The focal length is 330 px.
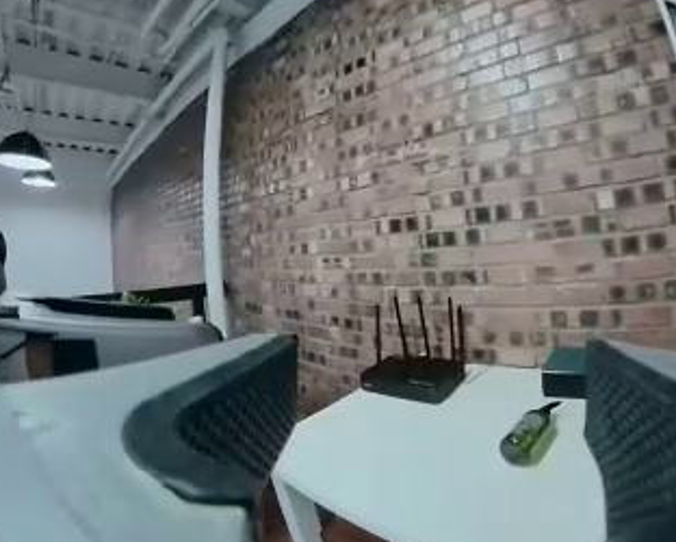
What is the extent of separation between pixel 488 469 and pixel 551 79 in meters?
0.915

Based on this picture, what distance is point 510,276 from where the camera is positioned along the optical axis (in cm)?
82.1

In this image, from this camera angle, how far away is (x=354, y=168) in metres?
1.194

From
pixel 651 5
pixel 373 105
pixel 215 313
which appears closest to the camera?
pixel 651 5

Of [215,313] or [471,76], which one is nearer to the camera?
[471,76]

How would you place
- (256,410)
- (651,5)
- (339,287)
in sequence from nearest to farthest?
1. (256,410)
2. (651,5)
3. (339,287)

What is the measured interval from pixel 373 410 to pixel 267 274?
1024 mm

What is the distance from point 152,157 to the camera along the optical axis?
10.735 feet

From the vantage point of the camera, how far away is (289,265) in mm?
1553

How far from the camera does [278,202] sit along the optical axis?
157.3 cm

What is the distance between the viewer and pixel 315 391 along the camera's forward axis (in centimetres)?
153.3

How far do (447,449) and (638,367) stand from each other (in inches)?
25.76

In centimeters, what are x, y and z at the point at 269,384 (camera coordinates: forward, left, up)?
(8.9, 1.8, -2.9)

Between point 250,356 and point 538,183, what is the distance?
860 millimetres

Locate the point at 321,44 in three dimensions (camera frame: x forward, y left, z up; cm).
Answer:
(127.3, 12.8, 99.6)

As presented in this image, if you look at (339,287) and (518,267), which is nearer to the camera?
(518,267)

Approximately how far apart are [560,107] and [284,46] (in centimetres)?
143.2

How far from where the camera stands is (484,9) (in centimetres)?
72.2

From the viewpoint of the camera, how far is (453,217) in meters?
0.921

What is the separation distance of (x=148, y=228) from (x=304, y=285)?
2680 millimetres

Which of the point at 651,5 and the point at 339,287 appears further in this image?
the point at 339,287

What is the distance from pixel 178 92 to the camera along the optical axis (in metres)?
2.599

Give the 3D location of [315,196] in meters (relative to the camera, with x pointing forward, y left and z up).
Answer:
(1.373, 0.102, 0.305)
